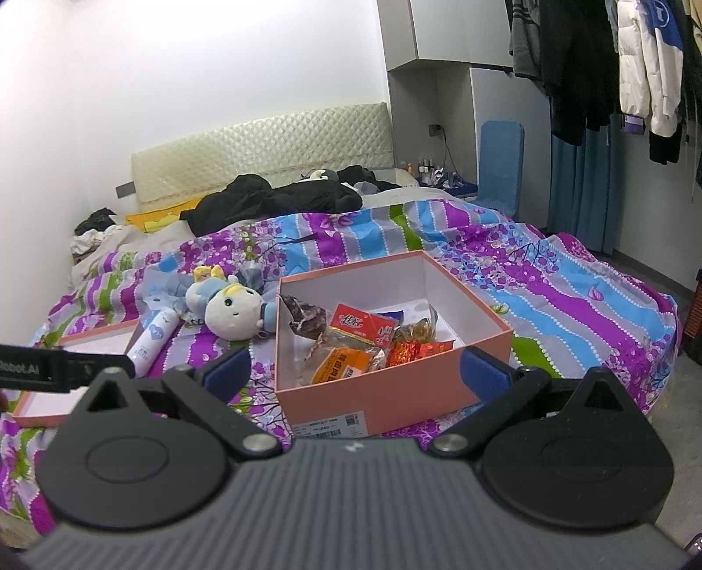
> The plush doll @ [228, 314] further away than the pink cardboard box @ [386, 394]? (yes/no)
yes
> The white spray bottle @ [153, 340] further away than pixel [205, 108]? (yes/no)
no
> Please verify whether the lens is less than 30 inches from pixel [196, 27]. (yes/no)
no
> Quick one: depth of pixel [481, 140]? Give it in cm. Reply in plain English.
The distance between the lens and pixel [481, 140] is 185.4 centimeters.
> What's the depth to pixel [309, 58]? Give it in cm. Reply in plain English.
Along the camera's viewing axis, pixel [309, 58] is 188.2 centimeters out.
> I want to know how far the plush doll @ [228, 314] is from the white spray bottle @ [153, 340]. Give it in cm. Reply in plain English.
The plush doll @ [228, 314] and the white spray bottle @ [153, 340] are 20.7 centimeters apart.
